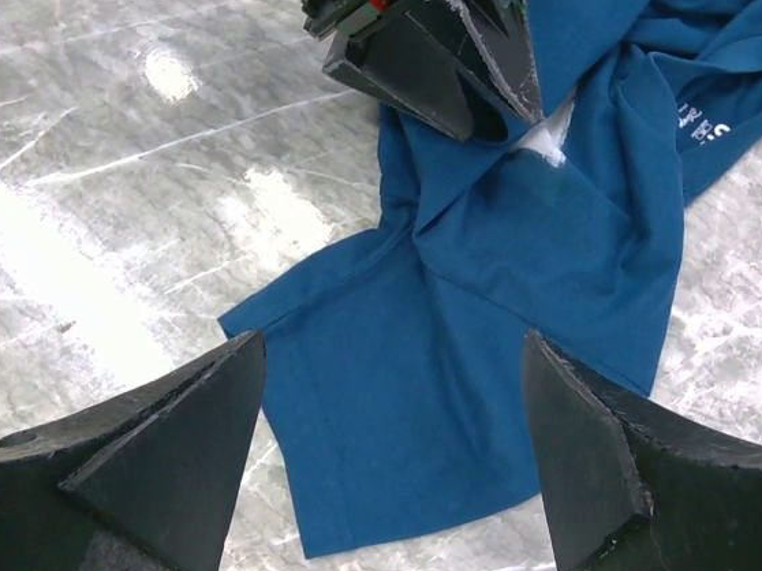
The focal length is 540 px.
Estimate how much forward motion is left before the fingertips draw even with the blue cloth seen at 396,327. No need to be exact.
3 inches

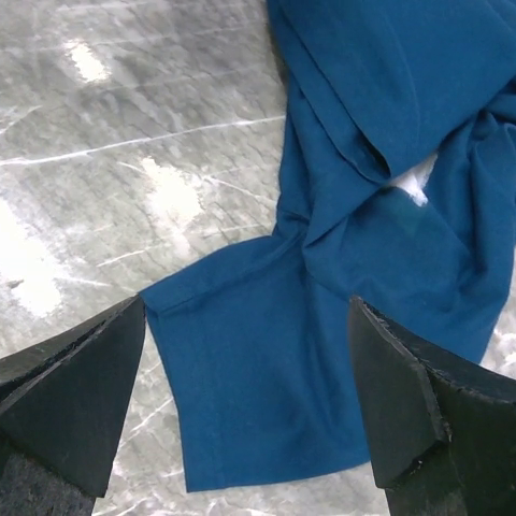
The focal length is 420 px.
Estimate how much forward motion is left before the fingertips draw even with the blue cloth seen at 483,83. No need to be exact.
8 inches

